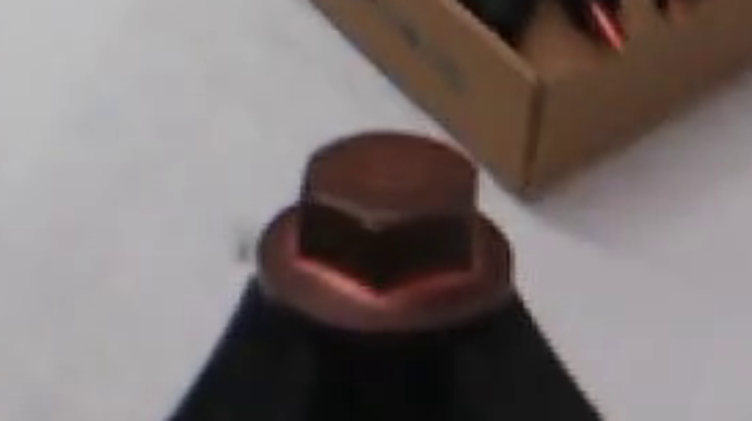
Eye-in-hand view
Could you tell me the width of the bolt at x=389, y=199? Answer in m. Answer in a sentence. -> I'd say 0.014 m.
